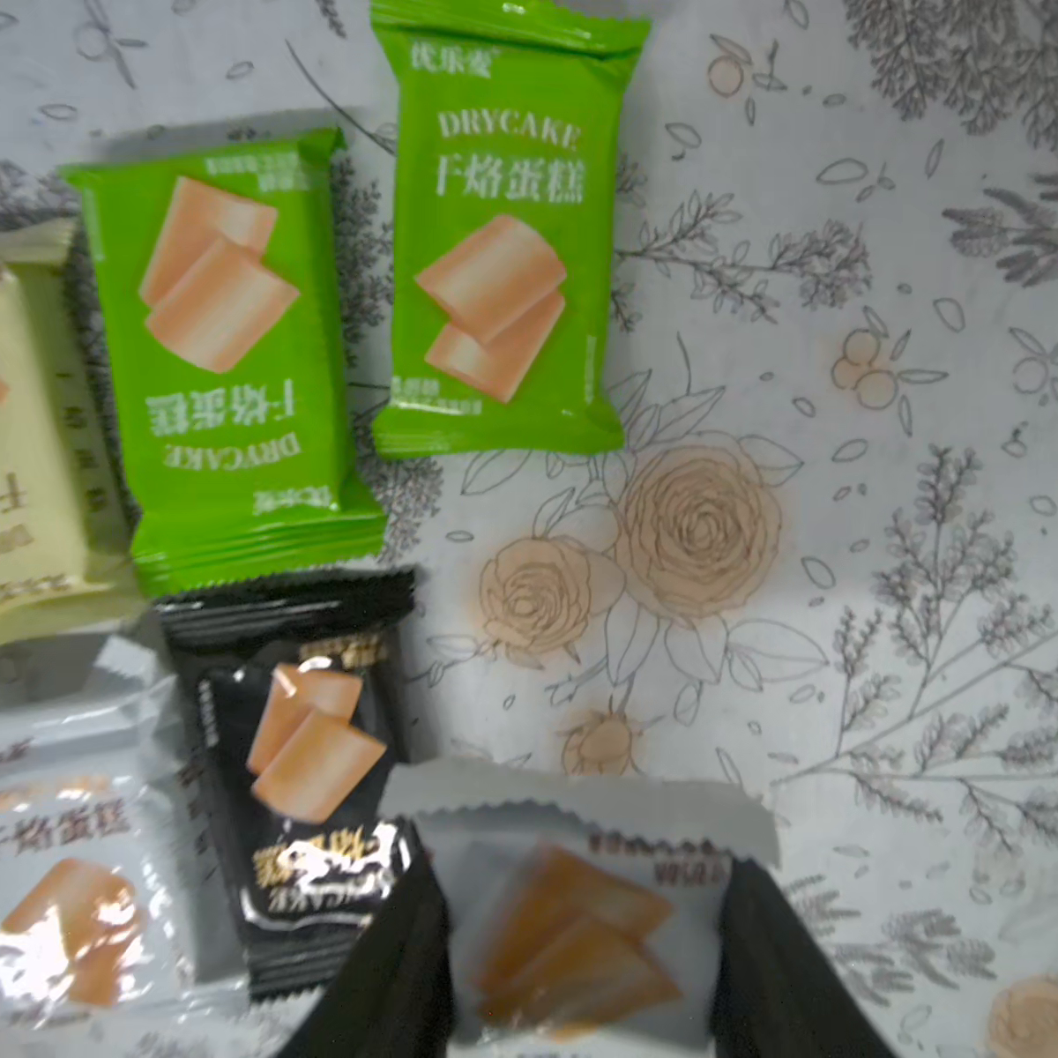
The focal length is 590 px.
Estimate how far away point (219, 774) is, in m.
0.128
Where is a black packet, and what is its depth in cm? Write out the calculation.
Position in the image: (312, 875)
Edges: (205, 802), (404, 753)
Span in pixels = sqrt((404 - 205)^2 + (802 - 753)^2) = 205 px
Physical span ≈ 4.5 cm
Depth = focal length * physical span / span in pixels = 590 * 4.5 / 205 = 13.0 cm
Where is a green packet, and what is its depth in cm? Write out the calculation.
Position in the image: (212, 226)
Edges: (113, 381), (342, 346)
Span in pixels = sqrt((342 - 113)^2 + (381 - 346)^2) = 232 px
Physical span ≈ 4.4 cm
Depth = focal length * physical span / span in pixels = 590 * 4.4 / 232 = 11.2 cm
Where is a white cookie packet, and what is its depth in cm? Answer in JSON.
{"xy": [59, 787], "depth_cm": 12.6}
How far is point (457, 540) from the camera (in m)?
0.139
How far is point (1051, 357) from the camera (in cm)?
14.1
